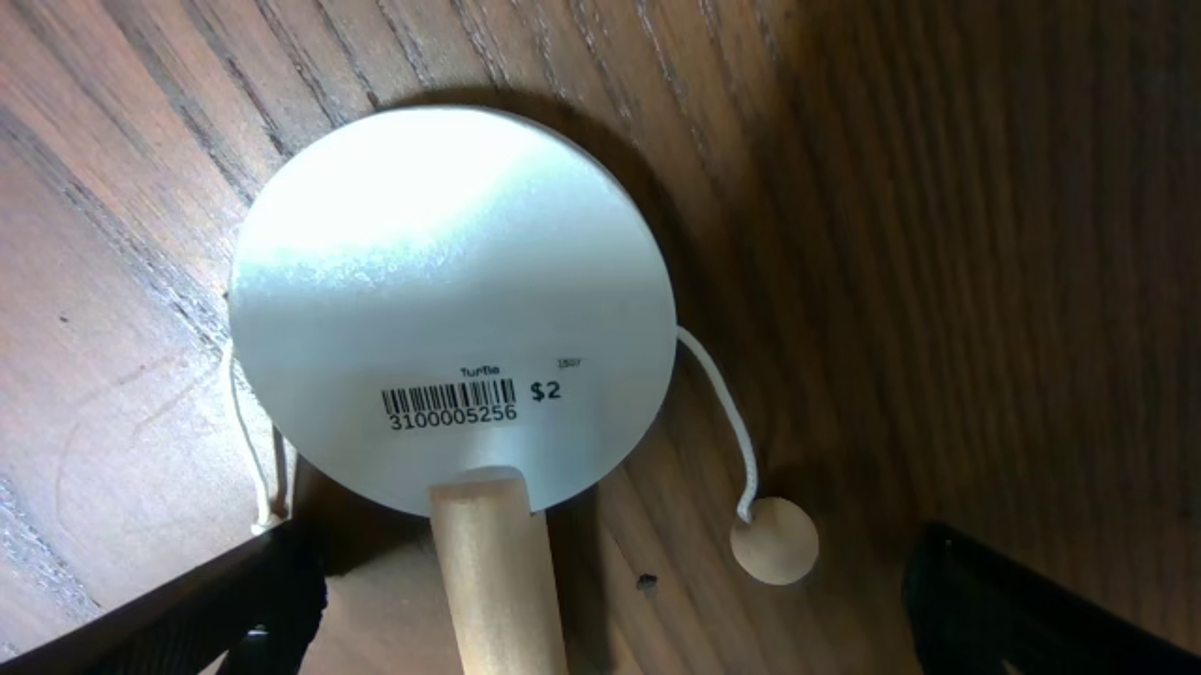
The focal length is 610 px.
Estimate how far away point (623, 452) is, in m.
0.078
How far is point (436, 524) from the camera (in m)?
0.080
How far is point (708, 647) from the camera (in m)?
0.108
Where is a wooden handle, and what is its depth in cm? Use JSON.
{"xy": [490, 537], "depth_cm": 7.8}
